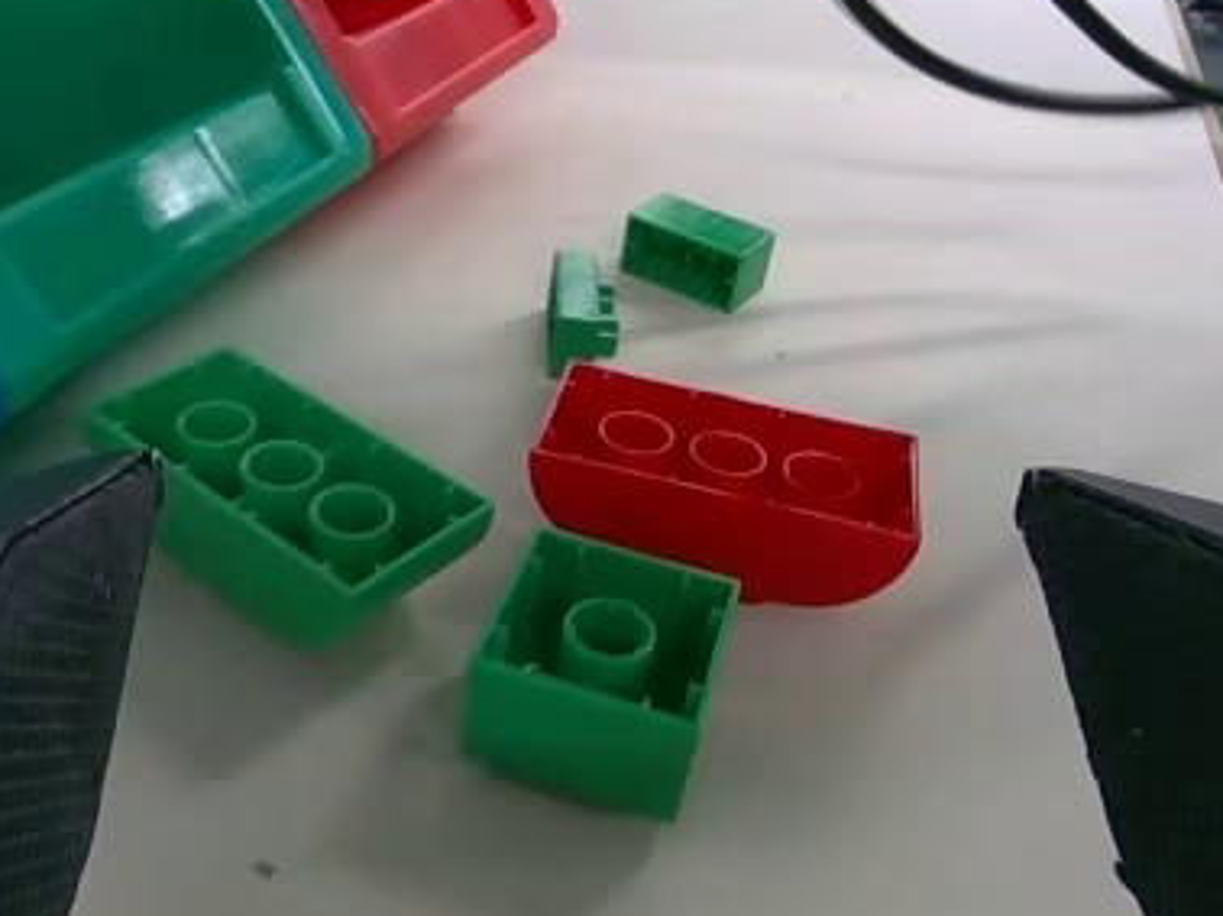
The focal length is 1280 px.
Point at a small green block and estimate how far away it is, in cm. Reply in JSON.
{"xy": [687, 247], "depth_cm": 29.3}
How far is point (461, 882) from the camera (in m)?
0.16
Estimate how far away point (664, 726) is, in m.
0.16
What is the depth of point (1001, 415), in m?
0.26
